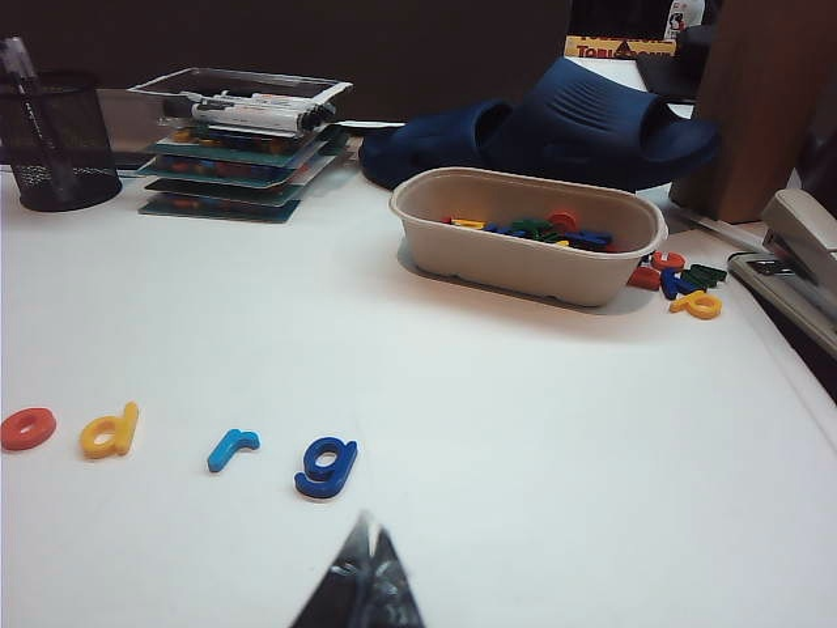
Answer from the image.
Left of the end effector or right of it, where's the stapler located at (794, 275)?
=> right
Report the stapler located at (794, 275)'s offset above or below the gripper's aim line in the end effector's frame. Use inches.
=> down: 4.6
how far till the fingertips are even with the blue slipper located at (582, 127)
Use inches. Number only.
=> 16.3
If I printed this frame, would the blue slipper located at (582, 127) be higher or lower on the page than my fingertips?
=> higher
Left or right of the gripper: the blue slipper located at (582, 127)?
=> right
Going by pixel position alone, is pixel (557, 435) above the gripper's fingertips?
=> yes
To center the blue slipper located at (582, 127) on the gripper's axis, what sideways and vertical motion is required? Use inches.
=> right: 4.8, down: 1.6
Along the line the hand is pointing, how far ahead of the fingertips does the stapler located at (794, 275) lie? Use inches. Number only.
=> 12.4
